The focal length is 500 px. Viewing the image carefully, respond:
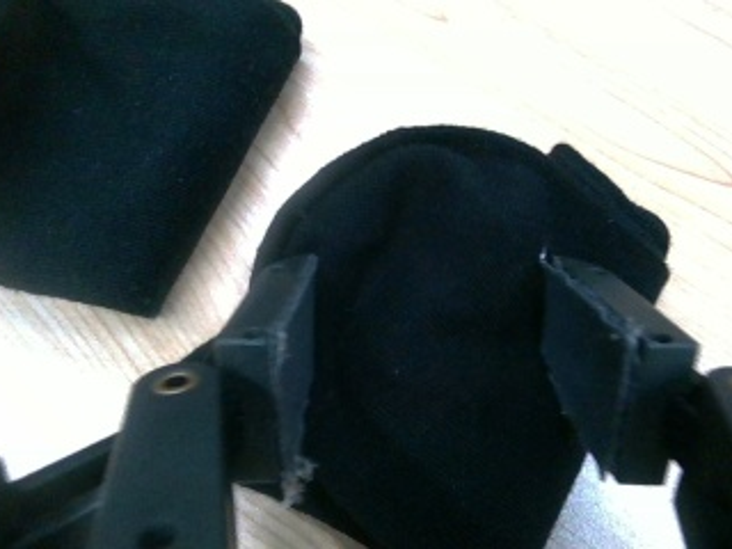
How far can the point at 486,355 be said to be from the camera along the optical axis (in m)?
0.092

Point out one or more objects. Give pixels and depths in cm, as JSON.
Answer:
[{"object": "rounded black cloth", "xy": [447, 344], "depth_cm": 9.2}, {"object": "folded black cloth", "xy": [92, 138], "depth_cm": 10.4}]

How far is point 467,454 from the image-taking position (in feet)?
0.284

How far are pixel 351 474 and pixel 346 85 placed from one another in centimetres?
10.7

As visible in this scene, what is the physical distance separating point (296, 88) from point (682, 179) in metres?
0.111

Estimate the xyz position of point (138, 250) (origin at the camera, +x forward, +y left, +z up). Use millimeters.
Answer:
(102, 46, 5)

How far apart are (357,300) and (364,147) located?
33mm

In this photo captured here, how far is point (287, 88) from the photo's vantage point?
0.144 m

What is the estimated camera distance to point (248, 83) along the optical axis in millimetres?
118

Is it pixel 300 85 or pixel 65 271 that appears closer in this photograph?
pixel 65 271

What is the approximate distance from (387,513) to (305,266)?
45 mm

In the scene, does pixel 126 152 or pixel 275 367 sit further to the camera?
pixel 126 152

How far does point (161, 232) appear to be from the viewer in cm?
10.5

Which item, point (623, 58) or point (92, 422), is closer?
point (92, 422)

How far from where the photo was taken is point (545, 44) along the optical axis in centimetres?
15.4

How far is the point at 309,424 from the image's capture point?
8.8 cm

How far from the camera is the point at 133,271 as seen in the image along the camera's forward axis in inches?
3.99

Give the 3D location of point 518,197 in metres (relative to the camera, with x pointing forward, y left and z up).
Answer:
(0.098, -0.030, 0.015)
